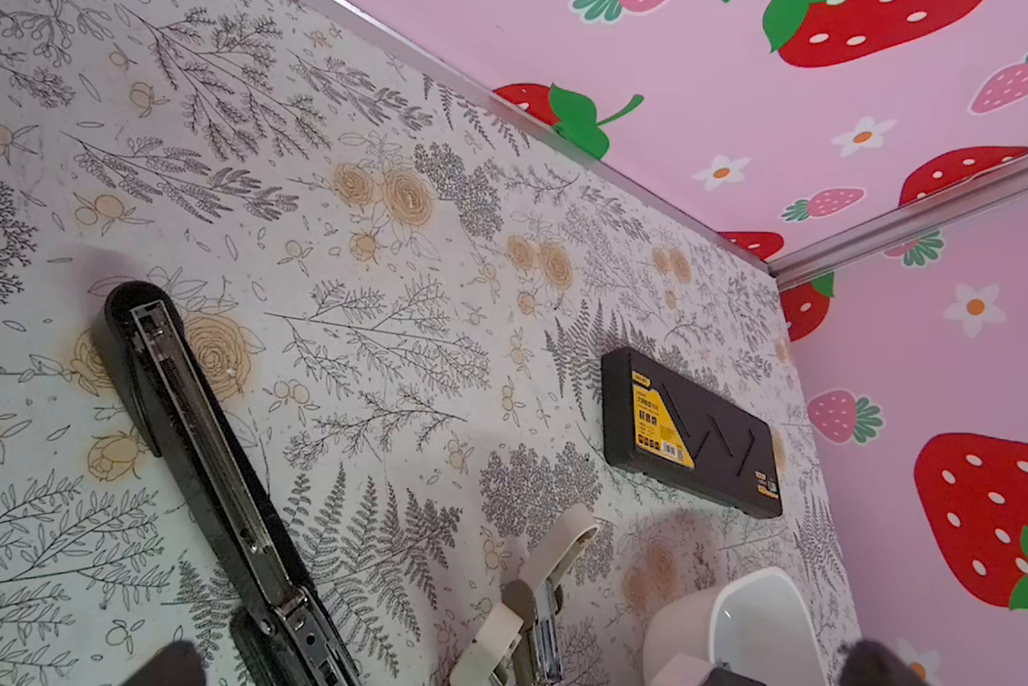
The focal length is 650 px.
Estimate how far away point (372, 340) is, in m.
0.383
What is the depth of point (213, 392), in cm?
30.9
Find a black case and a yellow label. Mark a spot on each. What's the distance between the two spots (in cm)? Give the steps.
Black case: pixel (726, 441), depth ~ 60.0 cm
Yellow label: pixel (655, 433), depth ~ 51.7 cm
Offset in the image plane ~ 8.5 cm
Depth offset = 60.0 - 51.7 = 8.3 cm
Total distance = sqrt(offset in the image plane**2 + depth offset**2) = sqrt(8.5**2 + 8.3**2) = 11.9 cm
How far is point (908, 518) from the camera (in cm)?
78.5
